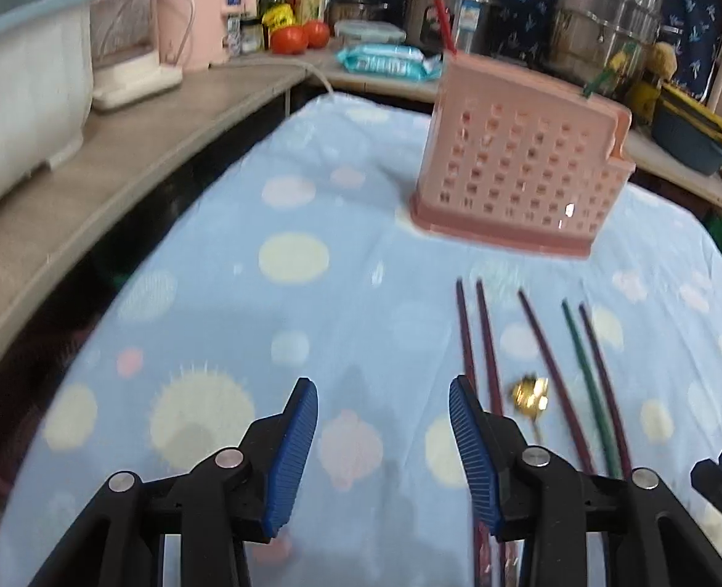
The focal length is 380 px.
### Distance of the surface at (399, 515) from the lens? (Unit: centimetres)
About 17 cm

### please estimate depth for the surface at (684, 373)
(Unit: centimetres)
About 23 cm

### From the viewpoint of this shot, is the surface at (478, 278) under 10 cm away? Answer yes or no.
No

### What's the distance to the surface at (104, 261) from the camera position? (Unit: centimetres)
About 27 cm

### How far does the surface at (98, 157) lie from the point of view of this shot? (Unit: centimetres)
About 30 cm

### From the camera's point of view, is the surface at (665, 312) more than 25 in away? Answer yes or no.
No

